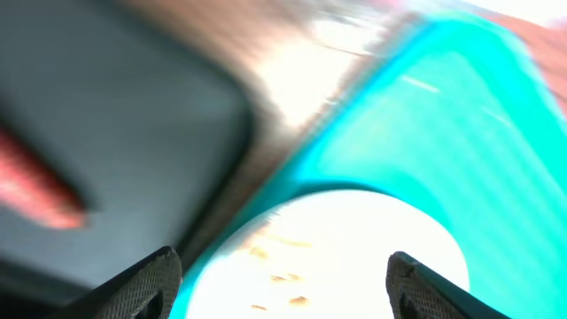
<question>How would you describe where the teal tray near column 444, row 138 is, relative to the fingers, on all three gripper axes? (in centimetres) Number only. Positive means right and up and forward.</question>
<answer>(10.8, 0.0, 10.9)</answer>
